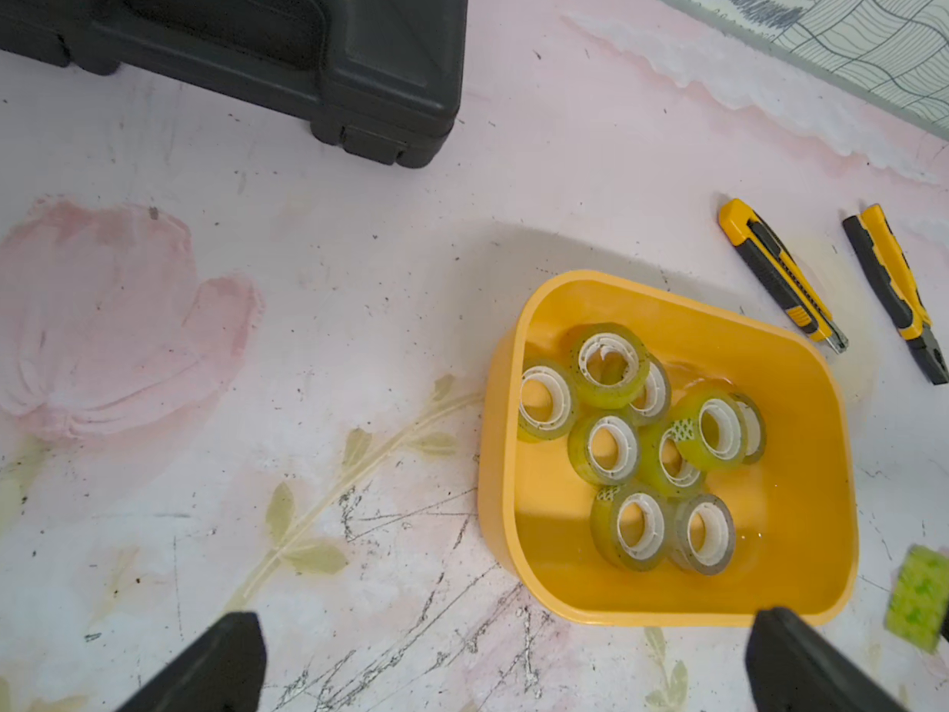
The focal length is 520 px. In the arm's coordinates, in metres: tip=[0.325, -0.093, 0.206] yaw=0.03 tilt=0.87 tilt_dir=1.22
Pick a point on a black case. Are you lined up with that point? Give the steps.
Black case: at (288, 1)
Going straight down, the gripper lands at: (355, 573)
Error right in the picture: about -0.065 m
Error up in the picture: about 0.249 m
Picture right, in the arm's axes = (cos(yaw), sin(yaw)) = (cos(0.03), sin(0.03)) = (1.000, 0.030)
Picture up, in the arm's axes = (-sin(yaw), cos(yaw)) = (-0.030, 1.000)
Move = error right * picture right + error up * picture up = -0.065 * (1.000, 0.030) + 0.249 * (-0.030, 1.000) = (-0.072, 0.247) m
Target = tip + move = (0.325, -0.093) + (-0.072, 0.247) = (0.253, 0.154) m
Distance to move = sqrt((-0.072)^2 + 0.247^2) = 0.257 m
Lined up (within 0.02 m)? 0.257 >= 0.02, so no
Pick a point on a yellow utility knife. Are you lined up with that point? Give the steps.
Yellow utility knife: at (749, 232)
Going straight down, the gripper lands at: (355, 573)
Error right in the picture: about 0.282 m
Error up in the picture: about 0.232 m
Picture right, in the arm's axes = (cos(yaw), sin(yaw)) = (cos(0.03), sin(0.03)) = (1.000, 0.030)
Picture up, in the arm's axes = (-sin(yaw), cos(yaw)) = (-0.030, 1.000)
Move = error right * picture right + error up * picture up = 0.282 * (1.000, 0.030) + 0.232 * (-0.030, 1.000) = (0.275, 0.240) m
Target = tip + move = (0.325, -0.093) + (0.275, 0.240) = (0.600, 0.147) m
Distance to move = sqrt(0.275^2 + 0.240^2) = 0.365 m
Lined up (within 0.02 m)? 0.365 >= 0.02, so no
